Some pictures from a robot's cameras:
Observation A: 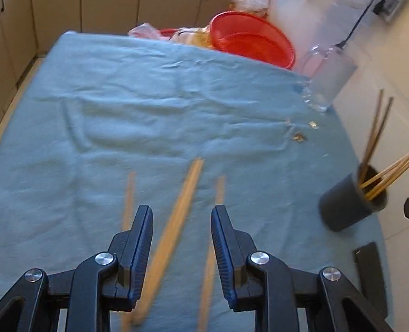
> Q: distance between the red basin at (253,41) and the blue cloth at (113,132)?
A straight line from the red basin at (253,41) to the blue cloth at (113,132) would be 811 mm long.
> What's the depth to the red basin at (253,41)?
Along the camera's viewing axis, the red basin at (253,41) is 897 mm out.
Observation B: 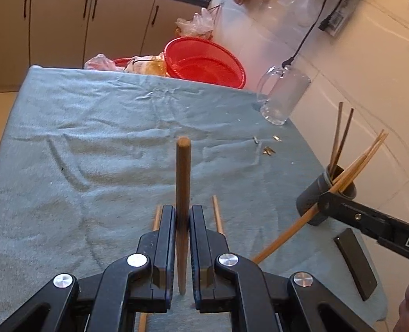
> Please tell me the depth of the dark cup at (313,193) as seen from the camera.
Measured from the camera, the dark cup at (313,193) is 413 mm away.
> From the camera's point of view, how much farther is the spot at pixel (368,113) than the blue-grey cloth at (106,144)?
Relative to the blue-grey cloth at (106,144), the spot at pixel (368,113) is further back by 191 mm.
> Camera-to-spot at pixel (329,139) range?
Relative to the camera, the spot at pixel (329,139) sits at a depth of 685 mm.
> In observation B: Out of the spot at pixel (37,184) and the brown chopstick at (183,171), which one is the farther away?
Between the spot at pixel (37,184) and the brown chopstick at (183,171), the greater distance from the camera belongs to the spot at pixel (37,184).
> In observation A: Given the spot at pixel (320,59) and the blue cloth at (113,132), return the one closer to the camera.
Of the spot at pixel (320,59) and the blue cloth at (113,132), the lower depth value goes to the blue cloth at (113,132).
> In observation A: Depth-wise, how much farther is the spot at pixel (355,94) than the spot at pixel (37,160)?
The difference in camera distance, the spot at pixel (355,94) minus the spot at pixel (37,160), is 335 mm.
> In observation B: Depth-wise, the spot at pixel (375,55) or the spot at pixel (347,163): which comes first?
Of the spot at pixel (375,55) and the spot at pixel (347,163), the camera is closer to the spot at pixel (375,55).
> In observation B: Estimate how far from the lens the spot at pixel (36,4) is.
The depth at the spot at pixel (36,4) is 847 mm.
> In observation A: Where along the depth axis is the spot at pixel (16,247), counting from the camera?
Seen from the camera, the spot at pixel (16,247) lies at a depth of 208 mm.
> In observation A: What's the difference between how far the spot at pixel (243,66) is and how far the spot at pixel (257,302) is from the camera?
The distance from the camera to the spot at pixel (243,66) exceeds that to the spot at pixel (257,302) by 461 mm.
